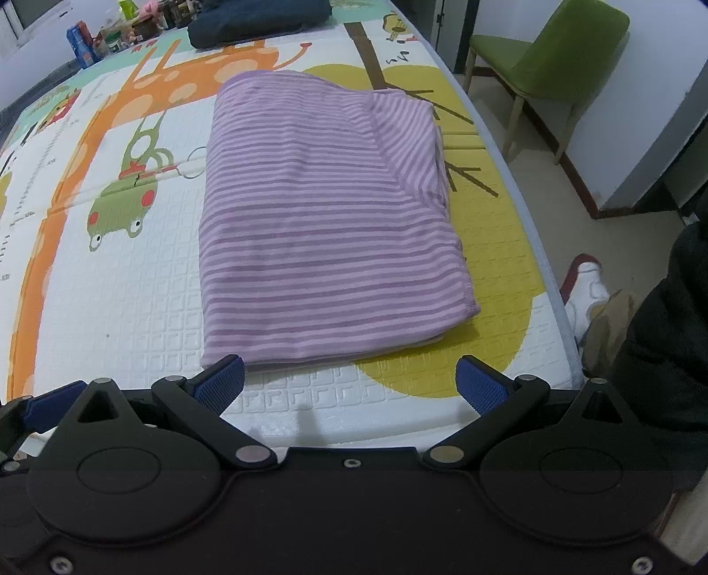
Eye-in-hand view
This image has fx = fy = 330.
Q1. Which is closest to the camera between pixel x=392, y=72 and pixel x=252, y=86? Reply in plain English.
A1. Of pixel x=392, y=72 and pixel x=252, y=86, the shallower in depth is pixel x=252, y=86.

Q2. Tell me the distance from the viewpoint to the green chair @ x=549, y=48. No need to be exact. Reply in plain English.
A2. The image puts the green chair @ x=549, y=48 at a depth of 740 mm.

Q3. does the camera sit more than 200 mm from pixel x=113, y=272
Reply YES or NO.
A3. YES

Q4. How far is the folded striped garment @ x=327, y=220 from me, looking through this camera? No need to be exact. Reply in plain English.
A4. In this image, the depth of the folded striped garment @ x=327, y=220 is roughly 256 mm.

